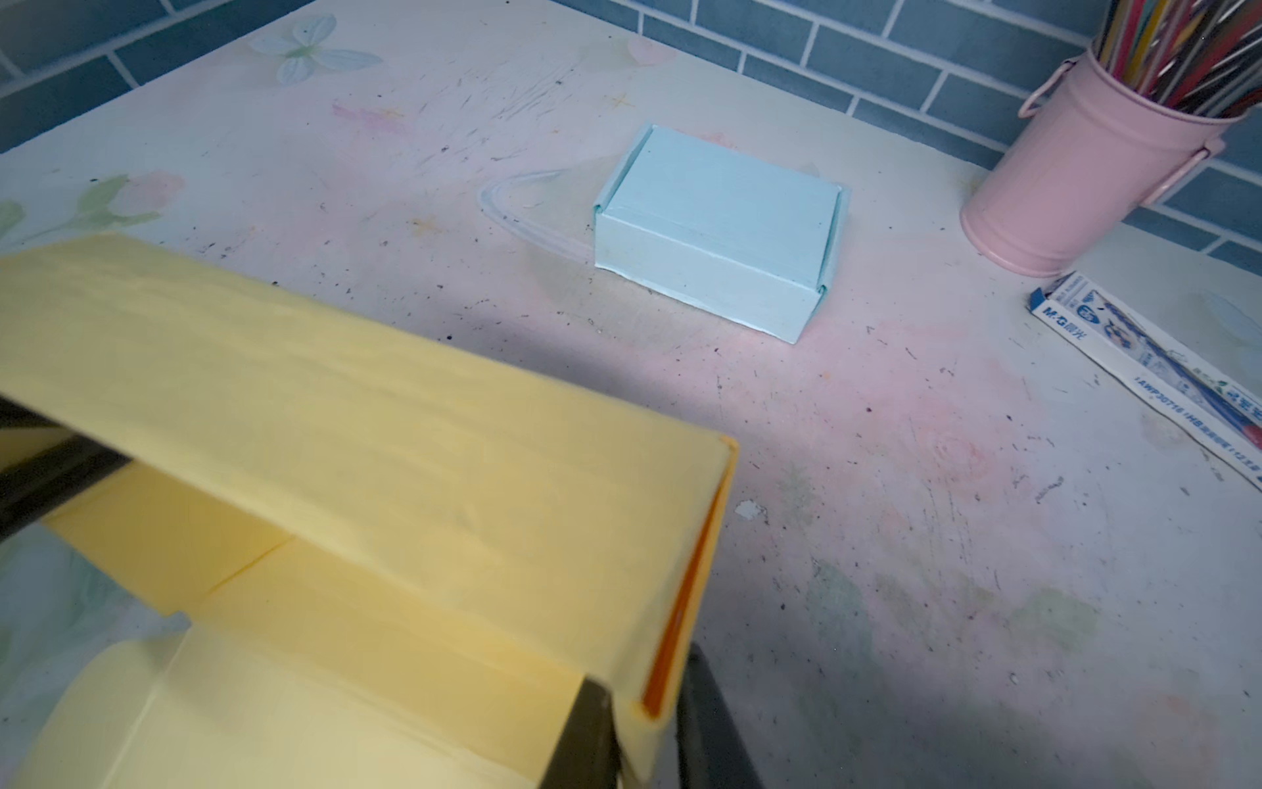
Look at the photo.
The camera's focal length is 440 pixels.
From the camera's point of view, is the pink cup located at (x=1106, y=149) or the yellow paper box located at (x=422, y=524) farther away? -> the pink cup
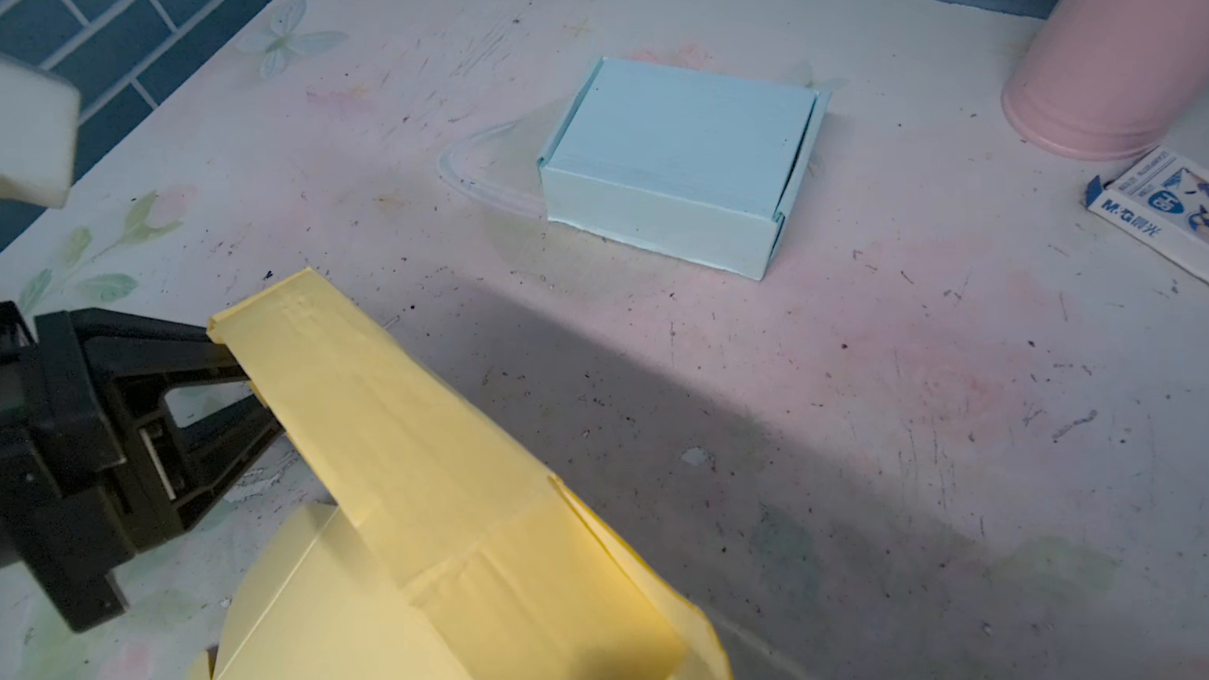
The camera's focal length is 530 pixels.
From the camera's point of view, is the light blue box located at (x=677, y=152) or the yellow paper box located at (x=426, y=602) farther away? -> the light blue box
